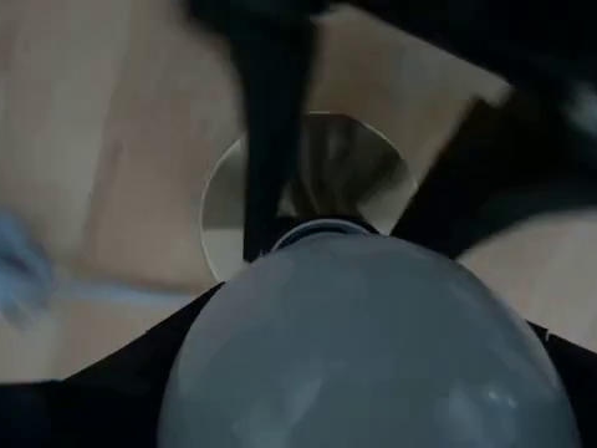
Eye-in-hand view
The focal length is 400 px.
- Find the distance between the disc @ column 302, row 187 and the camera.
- Its depth is about 18.4 cm.
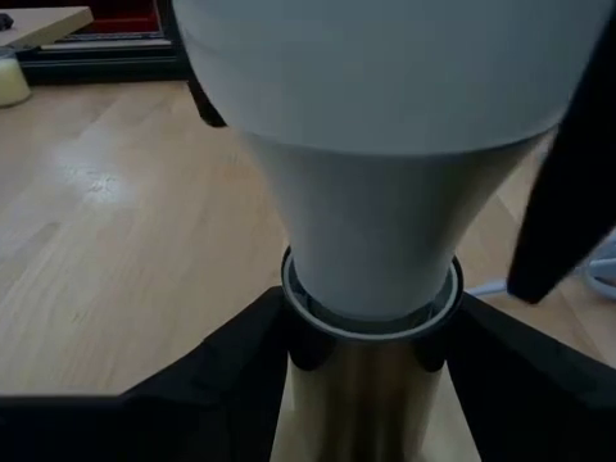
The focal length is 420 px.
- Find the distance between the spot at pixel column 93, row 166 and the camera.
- Its depth is about 29.8 cm.
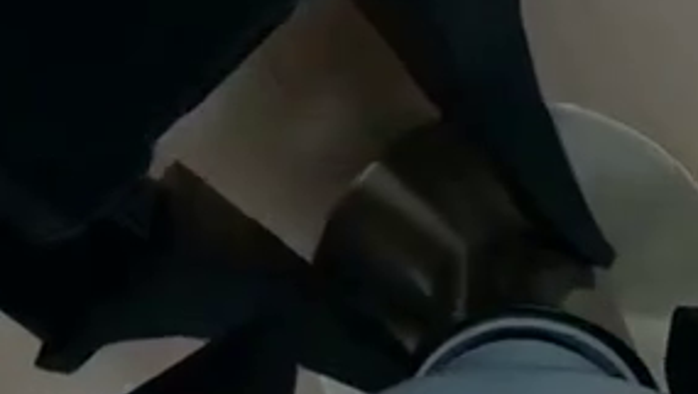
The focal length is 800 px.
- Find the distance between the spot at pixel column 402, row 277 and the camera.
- Its depth is about 14.3 cm.
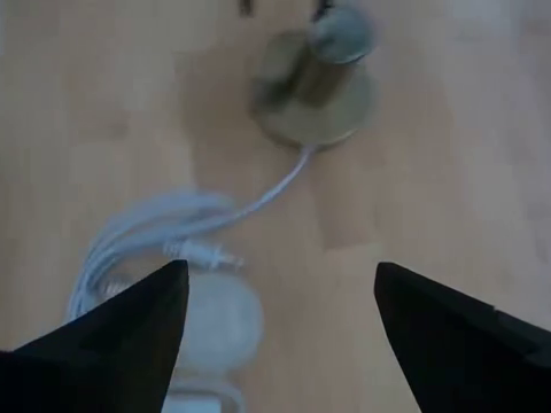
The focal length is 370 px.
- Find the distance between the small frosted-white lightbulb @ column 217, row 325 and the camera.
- Its depth is about 25.1 cm.
